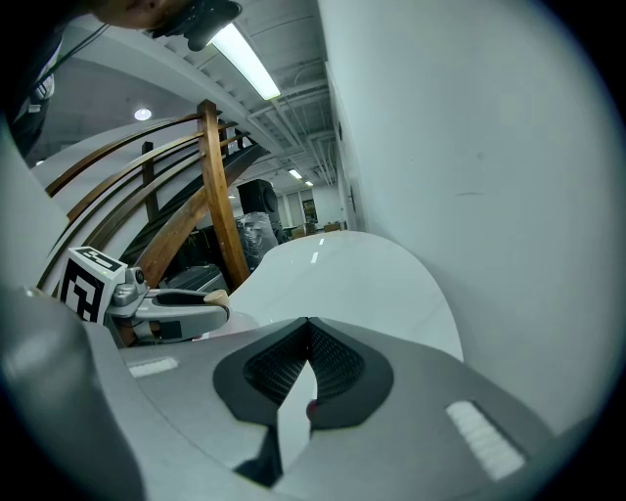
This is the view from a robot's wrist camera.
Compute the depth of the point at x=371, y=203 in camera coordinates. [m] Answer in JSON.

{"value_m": 0.790}

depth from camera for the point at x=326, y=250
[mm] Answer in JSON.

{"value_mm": 609}

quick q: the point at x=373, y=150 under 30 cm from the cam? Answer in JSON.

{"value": false}

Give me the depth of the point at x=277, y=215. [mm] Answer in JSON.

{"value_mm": 2783}

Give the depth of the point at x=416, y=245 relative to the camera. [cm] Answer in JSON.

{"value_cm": 35.1}

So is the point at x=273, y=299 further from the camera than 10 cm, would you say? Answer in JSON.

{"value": true}

